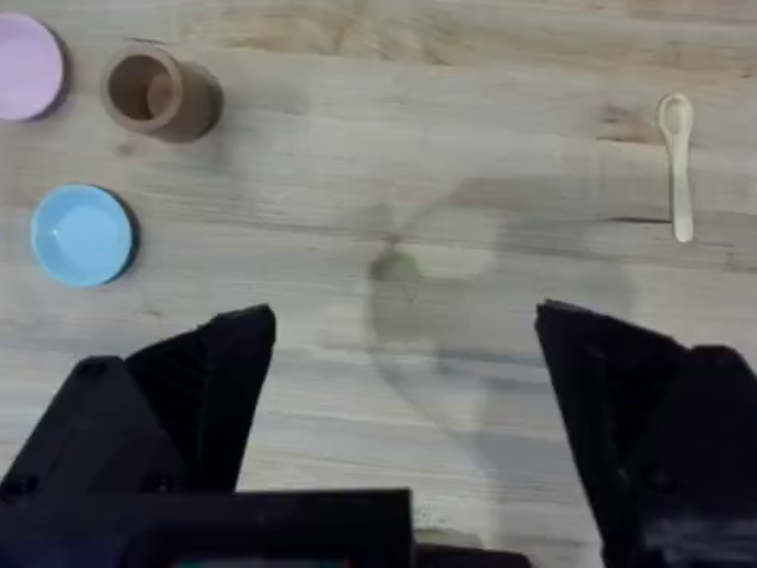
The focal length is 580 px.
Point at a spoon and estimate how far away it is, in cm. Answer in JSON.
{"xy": [675, 112], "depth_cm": 43.7}
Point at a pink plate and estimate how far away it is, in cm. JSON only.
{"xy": [10, 56], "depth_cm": 43.9}
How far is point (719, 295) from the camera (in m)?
0.449
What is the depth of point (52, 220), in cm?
44.8
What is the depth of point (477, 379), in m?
0.459
